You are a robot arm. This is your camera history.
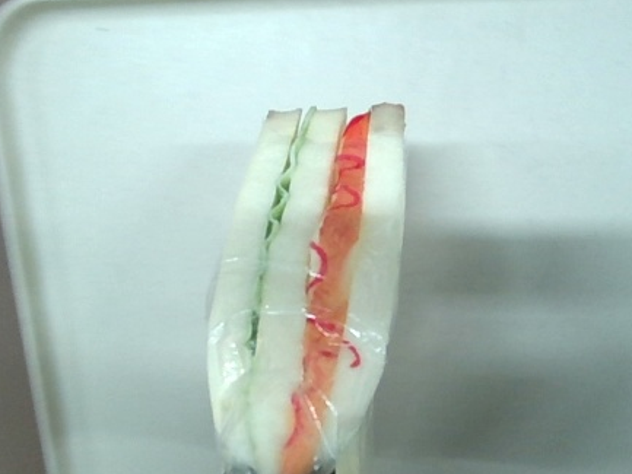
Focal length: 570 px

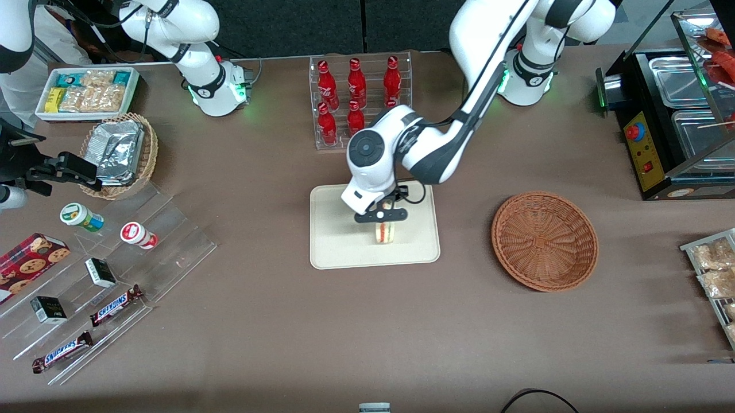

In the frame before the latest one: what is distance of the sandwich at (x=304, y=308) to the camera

around 142 mm

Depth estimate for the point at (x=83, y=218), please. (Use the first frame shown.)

around 271 mm

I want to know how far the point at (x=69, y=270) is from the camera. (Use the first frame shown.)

around 277 mm

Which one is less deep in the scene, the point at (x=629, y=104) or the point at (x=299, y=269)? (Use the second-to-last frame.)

the point at (x=299, y=269)

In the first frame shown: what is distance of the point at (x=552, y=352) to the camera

around 251 mm

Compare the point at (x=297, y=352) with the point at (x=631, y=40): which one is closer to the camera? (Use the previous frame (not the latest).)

the point at (x=297, y=352)

